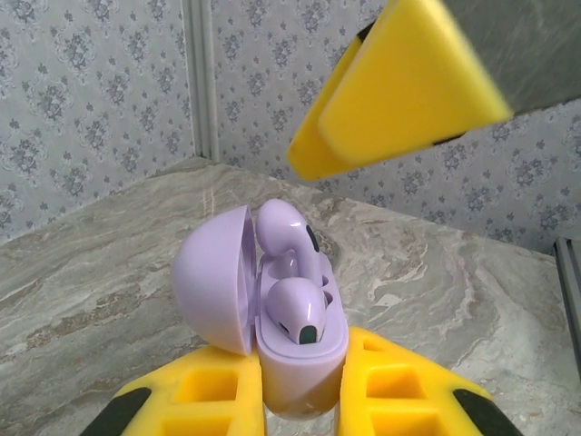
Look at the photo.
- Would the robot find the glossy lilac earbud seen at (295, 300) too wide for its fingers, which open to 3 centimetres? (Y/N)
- N.
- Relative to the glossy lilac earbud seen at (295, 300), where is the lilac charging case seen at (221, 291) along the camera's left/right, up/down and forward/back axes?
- Left: 1.4 centimetres / up: 0.3 centimetres / back: 0.6 centimetres.
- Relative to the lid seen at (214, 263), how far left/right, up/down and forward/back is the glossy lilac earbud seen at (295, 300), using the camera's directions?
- Right: 1.6 centimetres / down: 0.8 centimetres / forward: 0.4 centimetres.
